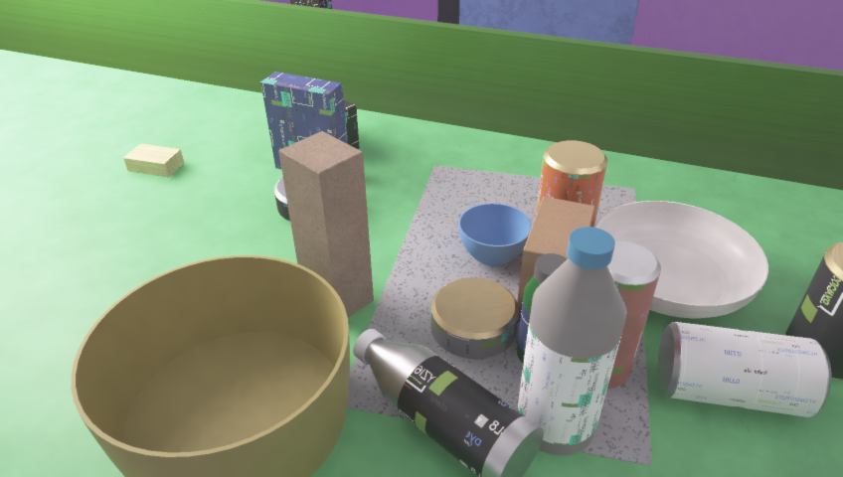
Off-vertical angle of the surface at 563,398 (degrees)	0
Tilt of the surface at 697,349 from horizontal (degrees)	24
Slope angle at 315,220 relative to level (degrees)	90
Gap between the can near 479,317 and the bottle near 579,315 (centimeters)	5
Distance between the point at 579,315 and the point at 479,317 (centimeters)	17
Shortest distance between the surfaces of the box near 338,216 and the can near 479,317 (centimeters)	7
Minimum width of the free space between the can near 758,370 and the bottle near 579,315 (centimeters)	6
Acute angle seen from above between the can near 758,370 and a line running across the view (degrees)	11
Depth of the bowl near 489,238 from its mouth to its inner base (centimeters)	4
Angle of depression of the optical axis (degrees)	38
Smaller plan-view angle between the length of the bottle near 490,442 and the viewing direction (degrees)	46
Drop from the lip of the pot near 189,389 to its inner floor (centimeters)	9
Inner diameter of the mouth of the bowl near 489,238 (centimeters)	8
